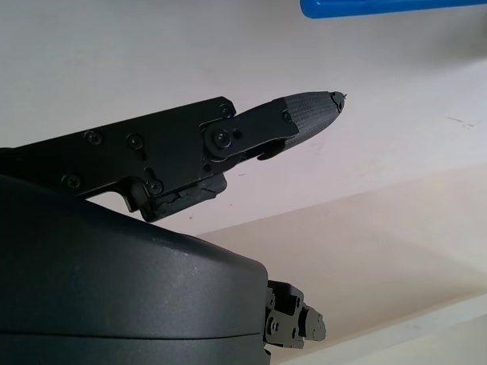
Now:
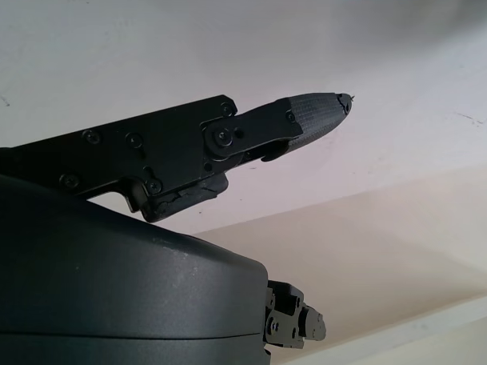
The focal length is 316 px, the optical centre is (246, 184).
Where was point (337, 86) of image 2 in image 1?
hidden
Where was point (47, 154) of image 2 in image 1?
on the gripper
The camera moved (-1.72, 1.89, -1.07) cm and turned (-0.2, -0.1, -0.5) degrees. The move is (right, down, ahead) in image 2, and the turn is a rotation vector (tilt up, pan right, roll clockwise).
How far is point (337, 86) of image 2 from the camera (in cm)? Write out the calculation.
In image 1: hidden, so can't triangulate
Depth by eye ≈ 32.0 cm
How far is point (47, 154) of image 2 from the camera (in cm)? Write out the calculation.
In image 1: it moves with the camera, so can't triangulate
Depth by eye ≈ 6.8 cm
